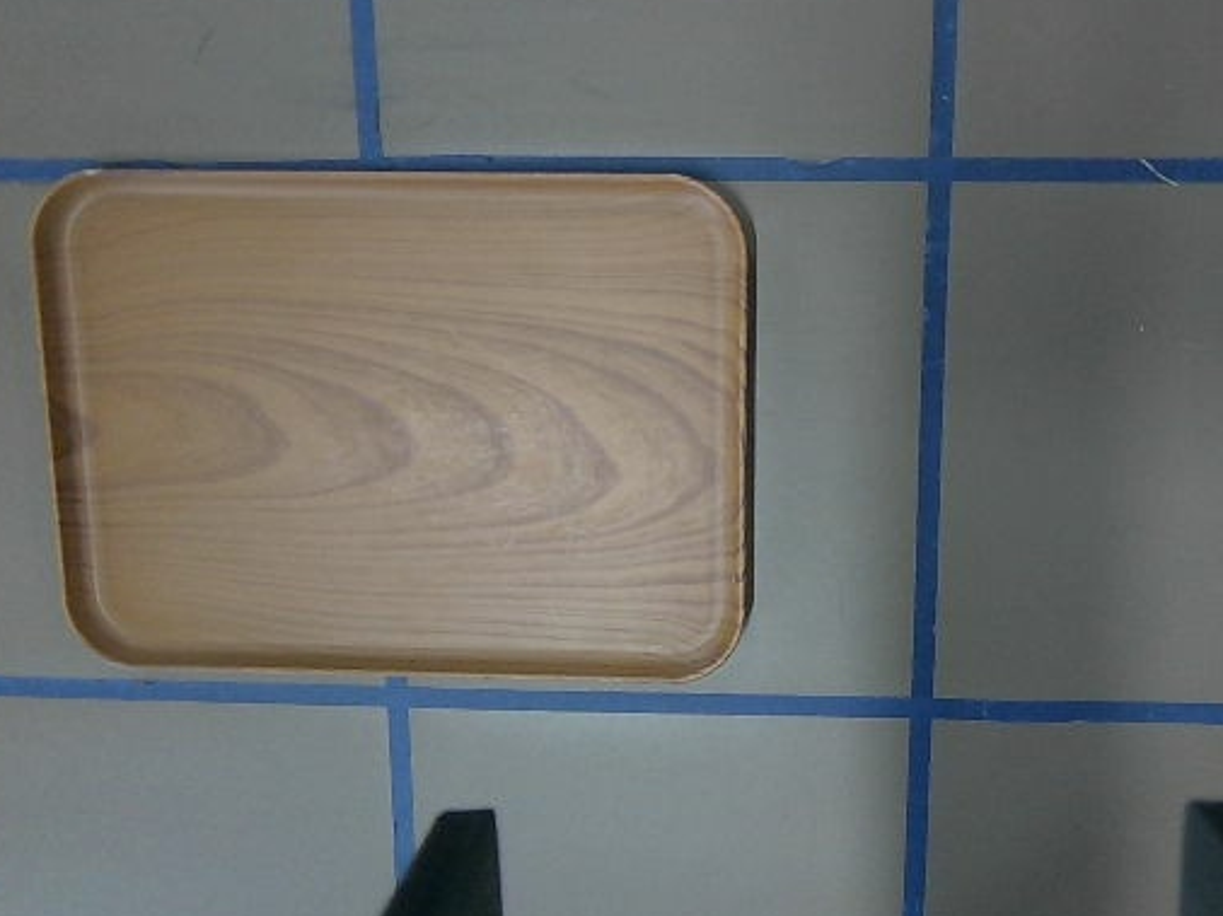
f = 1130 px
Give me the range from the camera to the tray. roughly 49.7 centimetres
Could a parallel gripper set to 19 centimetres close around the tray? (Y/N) N
